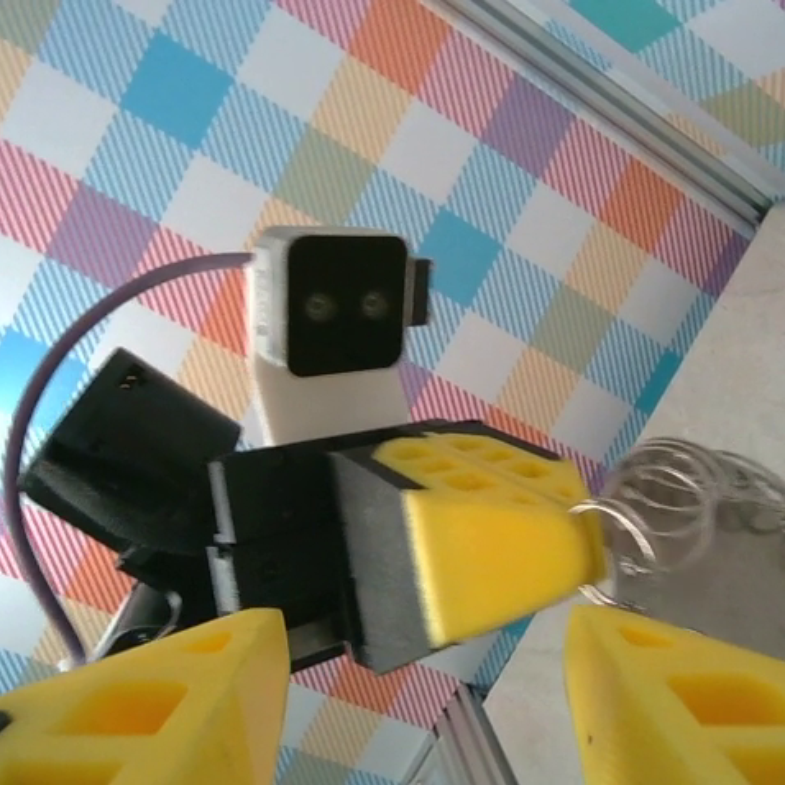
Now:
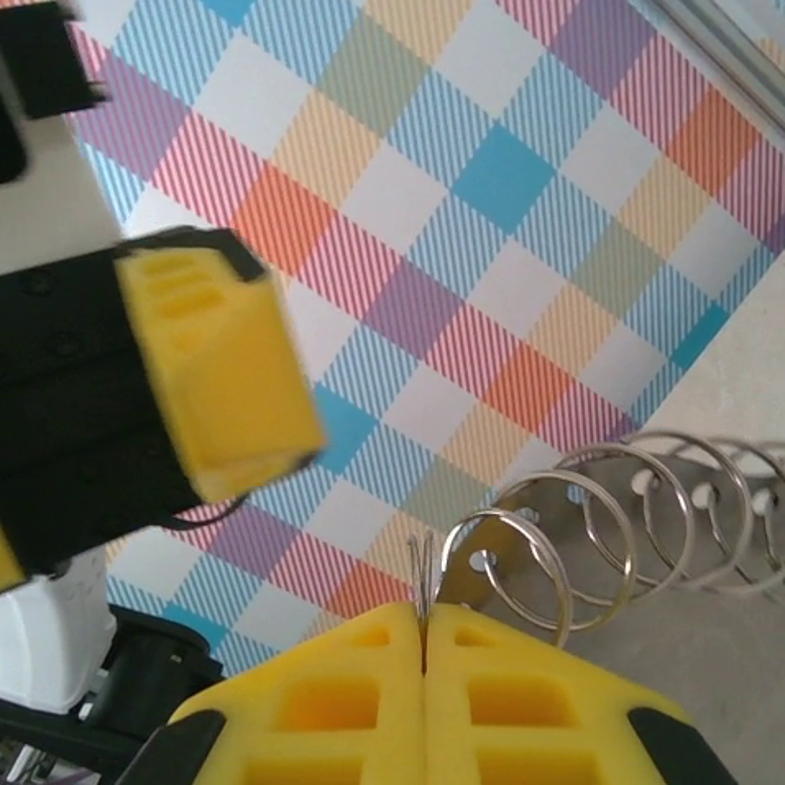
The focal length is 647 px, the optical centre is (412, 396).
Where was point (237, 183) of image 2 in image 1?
[206, 287]
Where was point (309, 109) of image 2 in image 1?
[268, 213]
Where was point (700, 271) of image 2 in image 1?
[649, 322]
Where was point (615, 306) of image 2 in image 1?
[574, 362]
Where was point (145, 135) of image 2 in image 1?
[117, 252]
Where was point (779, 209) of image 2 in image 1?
[712, 258]
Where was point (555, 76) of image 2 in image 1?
[490, 162]
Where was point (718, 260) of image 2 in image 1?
[664, 310]
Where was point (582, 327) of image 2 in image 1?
[546, 386]
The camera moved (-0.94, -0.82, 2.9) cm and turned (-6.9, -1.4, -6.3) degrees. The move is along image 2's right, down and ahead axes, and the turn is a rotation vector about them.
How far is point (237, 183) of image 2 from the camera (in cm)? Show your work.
In image 1: (206, 287)
Lens distortion: small
Without the rotation = (206, 287) rotated by (6.9, 1.4, 6.3) degrees = (235, 184)
Shift in x = 235 - 237 = -2 px, too small to triangulate
Depth by eye: about 66.9 cm
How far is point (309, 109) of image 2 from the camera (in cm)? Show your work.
In image 1: (268, 213)
Lens distortion: small
Without the rotation = (268, 213) rotated by (6.9, 1.4, 6.3) degrees = (305, 112)
Shift in x = 305 - 309 = -4 px, too small to triangulate
Depth by eye: about 65.7 cm
